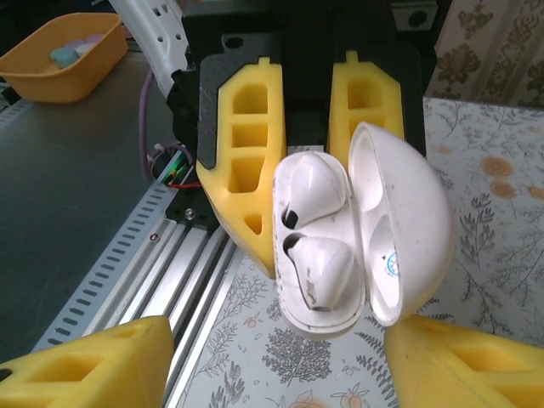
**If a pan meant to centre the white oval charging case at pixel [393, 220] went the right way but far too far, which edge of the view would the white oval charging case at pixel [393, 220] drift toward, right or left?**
left

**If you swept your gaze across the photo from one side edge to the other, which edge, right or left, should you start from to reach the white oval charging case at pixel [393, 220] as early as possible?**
right

